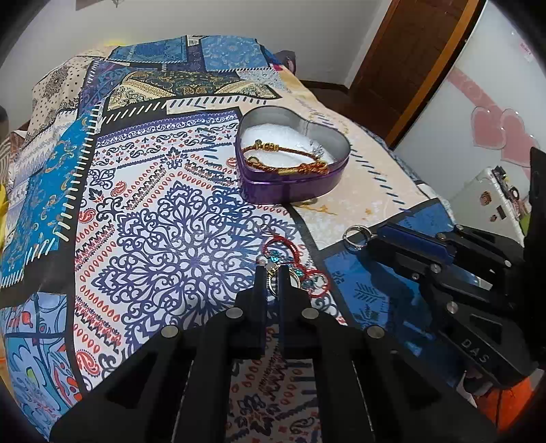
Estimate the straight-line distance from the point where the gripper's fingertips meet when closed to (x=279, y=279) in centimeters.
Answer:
2.4

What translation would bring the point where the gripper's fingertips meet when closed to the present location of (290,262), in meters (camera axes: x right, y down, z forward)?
(0.012, -0.006, 0.005)

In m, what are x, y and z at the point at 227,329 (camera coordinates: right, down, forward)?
(-0.018, 0.042, 0.071)

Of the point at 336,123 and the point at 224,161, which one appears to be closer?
the point at 224,161

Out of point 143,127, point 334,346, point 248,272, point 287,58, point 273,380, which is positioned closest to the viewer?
point 334,346

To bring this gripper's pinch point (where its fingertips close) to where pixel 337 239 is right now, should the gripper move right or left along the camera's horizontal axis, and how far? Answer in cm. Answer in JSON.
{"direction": "right", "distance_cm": 4.7}

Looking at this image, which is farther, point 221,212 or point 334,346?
point 221,212

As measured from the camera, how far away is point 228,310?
0.081 m

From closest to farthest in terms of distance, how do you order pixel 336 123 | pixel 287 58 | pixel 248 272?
pixel 248 272 → pixel 336 123 → pixel 287 58

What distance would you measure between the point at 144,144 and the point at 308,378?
23.3cm

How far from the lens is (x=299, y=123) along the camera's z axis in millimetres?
187

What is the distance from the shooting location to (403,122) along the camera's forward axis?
905 mm

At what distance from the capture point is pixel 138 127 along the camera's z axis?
0.173 meters

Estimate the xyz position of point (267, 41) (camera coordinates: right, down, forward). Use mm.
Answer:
(-44, -1279, 1098)

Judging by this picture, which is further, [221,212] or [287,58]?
[287,58]

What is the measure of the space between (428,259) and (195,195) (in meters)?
0.169

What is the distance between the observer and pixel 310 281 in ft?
0.429

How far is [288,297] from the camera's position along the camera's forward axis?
3.66 inches

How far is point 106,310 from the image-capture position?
8.4 cm

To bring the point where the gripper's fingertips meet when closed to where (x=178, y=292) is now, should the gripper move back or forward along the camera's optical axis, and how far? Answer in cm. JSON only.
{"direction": "back", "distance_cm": 1.8}

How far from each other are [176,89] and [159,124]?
0.069 metres

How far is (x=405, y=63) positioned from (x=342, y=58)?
24.19 inches

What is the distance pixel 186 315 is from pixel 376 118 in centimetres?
207.4

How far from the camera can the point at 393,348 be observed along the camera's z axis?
5.5 cm

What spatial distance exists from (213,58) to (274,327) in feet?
2.188

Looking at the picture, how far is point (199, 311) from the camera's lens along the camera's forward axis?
10.9 centimetres

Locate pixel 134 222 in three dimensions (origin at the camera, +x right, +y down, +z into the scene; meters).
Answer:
(-0.102, 0.002, 0.132)
